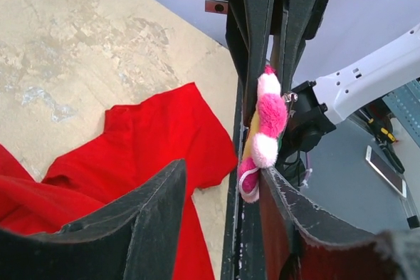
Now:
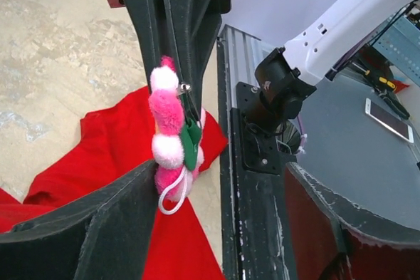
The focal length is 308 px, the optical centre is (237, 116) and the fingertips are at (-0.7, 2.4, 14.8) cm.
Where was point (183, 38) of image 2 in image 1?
[291, 52]
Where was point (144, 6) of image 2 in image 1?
[264, 17]
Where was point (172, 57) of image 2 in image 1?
[277, 67]
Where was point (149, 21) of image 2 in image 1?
[264, 31]
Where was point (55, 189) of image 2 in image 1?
[75, 175]
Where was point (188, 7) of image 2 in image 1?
[302, 26]
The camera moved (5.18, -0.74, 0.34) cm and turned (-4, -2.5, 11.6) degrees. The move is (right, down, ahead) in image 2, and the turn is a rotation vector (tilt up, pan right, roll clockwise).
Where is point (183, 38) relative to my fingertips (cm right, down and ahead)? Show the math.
In image 1: (291, 52)
Lens distortion: small
With the camera's turn undone = (291, 52) rotated by (4, 2.5, -11.6) degrees = (289, 17)
Shift in x = 289 - 183 = 106 px
Pixels from centre = 289 - 237 = 52 px
Depth = (focal length * move right - pixels from centre * move ahead) / shift = (308 * 5.18 - 52 * 0.34) / 106 = (1595.44 - 17.68) / 106 = 1577.76 / 106 = 14.9 cm
Right of the camera = (x - centre x) * depth / focal length = (183 - 237) * 14.9 / 308 = -2.6 cm
Down from the camera = (y - centre y) * depth / focal length = (38 - 116) * 14.9 / 308 = -3.8 cm
From the fingertips = (right, down, depth) - fingertips = (-2.6, -3.8, 14.9) - (-0.7, 2.4, 14.8) = (-1.9, -6.2, 0.1) cm
Between the fingers? no
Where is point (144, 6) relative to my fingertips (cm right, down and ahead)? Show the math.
In image 1: (264, 17)
Lens distortion: small
With the camera's turn undone = (264, 17) rotated by (4, 2.5, -11.6) degrees = (255, -12)
Shift in x = 255 - 144 = 111 px
Pixels from centre = 255 - 237 = 18 px
Depth = (focal length * move right - pixels from centre * move ahead) / shift = (308 * 5.18 - 18 * 0.34) / 111 = (1595.44 - 6.12) / 111 = 1589.32 / 111 = 14.3 cm
Right of the camera = (x - centre x) * depth / focal length = (144 - 237) * 14.3 / 308 = -4.3 cm
Down from the camera = (y - centre y) * depth / focal length = (6 - 116) * 14.3 / 308 = -5.1 cm
From the fingertips = (right, down, depth) - fingertips = (-4.3, -5.1, 14.3) - (-0.7, 2.4, 14.8) = (-3.6, -7.5, -0.5) cm
Between the fingers? no
